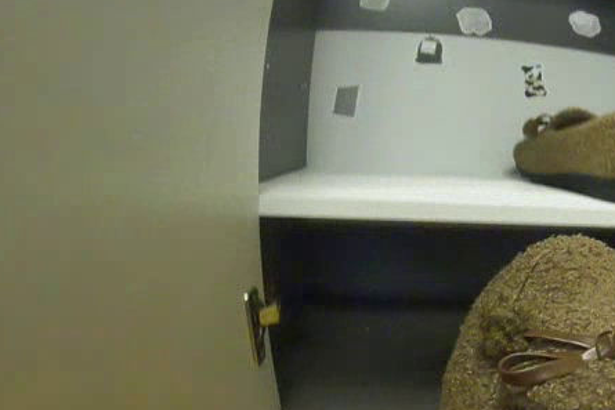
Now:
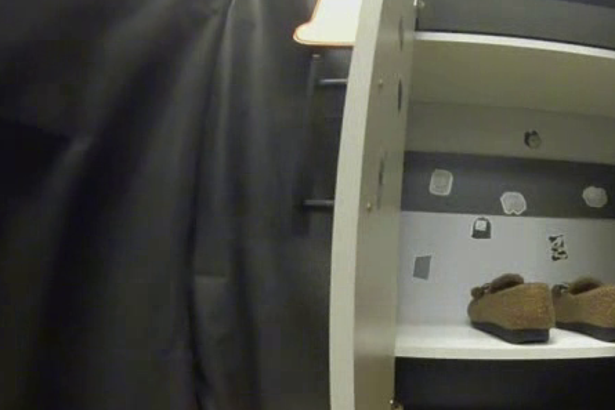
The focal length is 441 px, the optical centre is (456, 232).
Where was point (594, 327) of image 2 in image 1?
[588, 186]
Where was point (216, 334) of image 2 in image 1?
hidden
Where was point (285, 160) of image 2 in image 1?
out of view
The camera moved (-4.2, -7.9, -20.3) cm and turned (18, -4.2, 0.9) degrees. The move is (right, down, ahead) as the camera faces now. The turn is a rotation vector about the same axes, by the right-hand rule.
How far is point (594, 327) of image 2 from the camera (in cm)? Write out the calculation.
Match in image 1: (588, 186)
Lens distortion: too large to triangulate
Estimated depth ≈ 57.8 cm
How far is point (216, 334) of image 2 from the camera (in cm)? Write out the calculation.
Match in image 1: hidden, so can't triangulate
Estimated depth ≈ 73.4 cm
